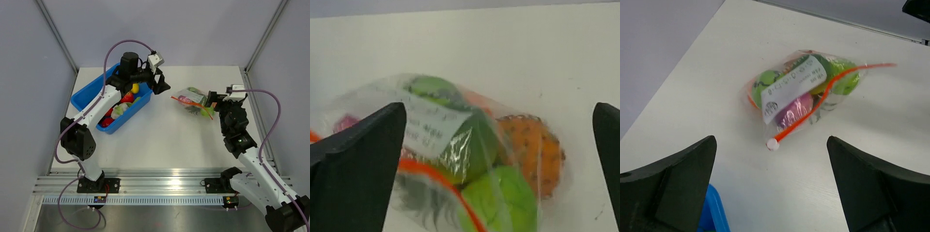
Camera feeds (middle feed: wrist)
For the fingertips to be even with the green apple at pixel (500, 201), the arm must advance 2cm.
